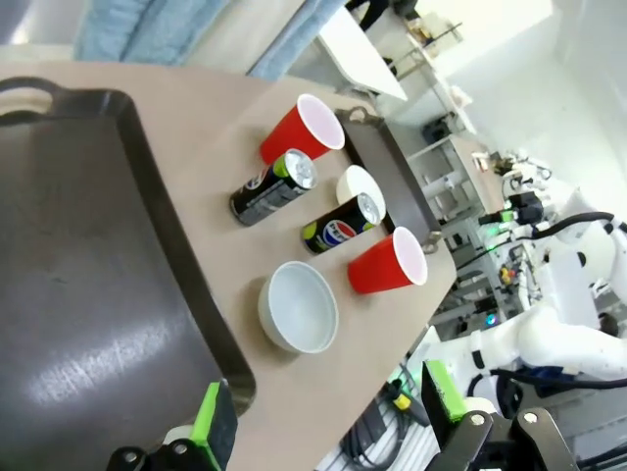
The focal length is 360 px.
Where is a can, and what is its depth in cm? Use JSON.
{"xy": [290, 177], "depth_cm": 38.4}
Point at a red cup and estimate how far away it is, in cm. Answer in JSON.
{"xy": [310, 130], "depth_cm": 47.3}
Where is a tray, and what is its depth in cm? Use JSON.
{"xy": [112, 321], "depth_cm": 28.2}
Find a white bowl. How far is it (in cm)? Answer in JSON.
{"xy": [297, 301], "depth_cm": 45.5}
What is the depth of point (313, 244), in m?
0.531
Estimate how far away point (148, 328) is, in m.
0.308
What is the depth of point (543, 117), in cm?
389.2
